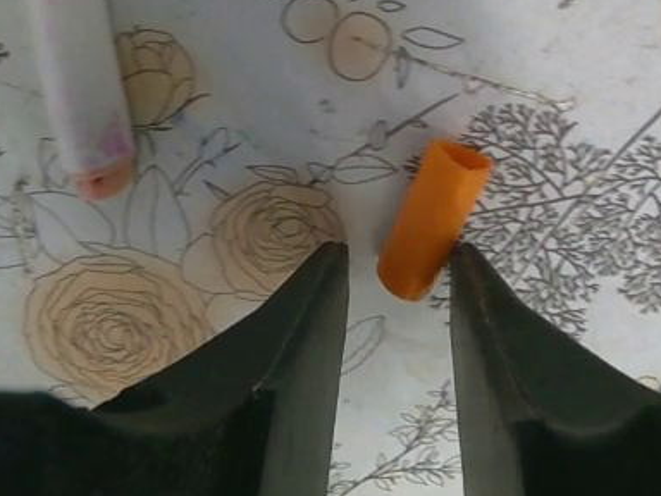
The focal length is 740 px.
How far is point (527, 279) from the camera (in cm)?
15.5
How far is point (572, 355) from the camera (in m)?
0.089
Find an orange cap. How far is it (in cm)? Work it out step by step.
Pixel: (450, 183)
Edge pixels: (402, 206), (460, 235)
Span in pixels = sqrt((460 - 402)^2 + (235 - 206)^2) = 65 px
Physical span: about 1.3 cm
Distance = focal length * physical span / span in pixels = 740 * 1.3 / 65 = 14.8 cm
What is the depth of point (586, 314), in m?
0.159
